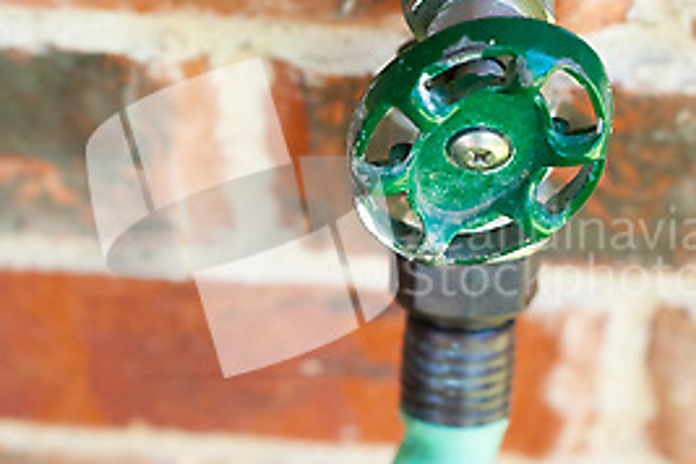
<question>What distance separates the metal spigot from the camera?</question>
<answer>34.5 cm.</answer>
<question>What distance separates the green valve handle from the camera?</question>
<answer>33.7 cm.</answer>
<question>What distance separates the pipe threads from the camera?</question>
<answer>41.5 cm.</answer>
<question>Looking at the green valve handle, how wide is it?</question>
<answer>5.5 cm.</answer>
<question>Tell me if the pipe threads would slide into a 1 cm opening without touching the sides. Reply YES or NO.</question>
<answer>NO.</answer>
